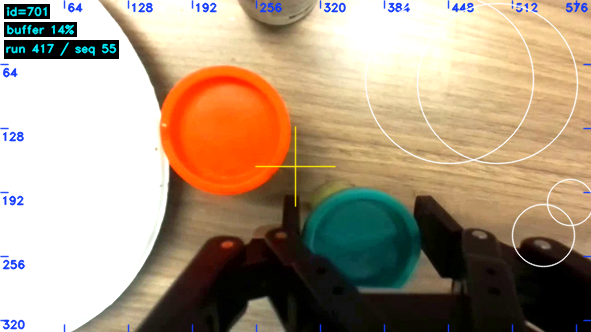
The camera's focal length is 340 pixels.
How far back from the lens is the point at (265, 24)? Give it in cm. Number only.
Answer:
18
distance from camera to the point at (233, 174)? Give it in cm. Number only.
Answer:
14
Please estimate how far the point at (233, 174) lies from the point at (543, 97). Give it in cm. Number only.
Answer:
18
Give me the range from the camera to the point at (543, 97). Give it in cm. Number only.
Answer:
19
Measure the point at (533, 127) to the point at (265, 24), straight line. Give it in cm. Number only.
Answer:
16
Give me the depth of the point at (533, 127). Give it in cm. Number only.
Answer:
19
